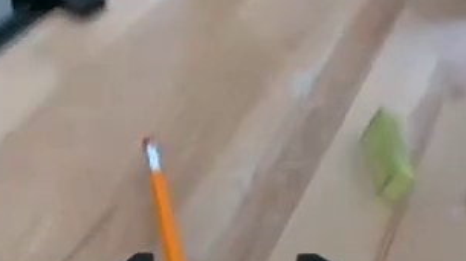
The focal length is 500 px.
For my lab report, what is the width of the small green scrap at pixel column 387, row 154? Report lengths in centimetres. Maybe 2.4 centimetres.
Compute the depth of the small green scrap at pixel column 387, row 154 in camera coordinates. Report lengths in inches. Roughly 9.7 inches from the viewpoint.
